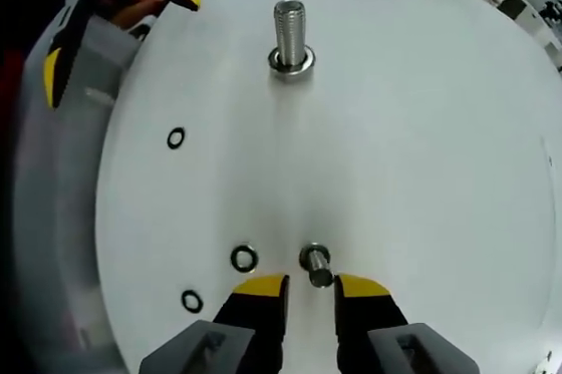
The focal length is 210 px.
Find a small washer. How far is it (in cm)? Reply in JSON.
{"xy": [245, 248], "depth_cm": 13.4}
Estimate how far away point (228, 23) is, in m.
0.18
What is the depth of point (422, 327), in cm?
5.1
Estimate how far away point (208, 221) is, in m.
0.14
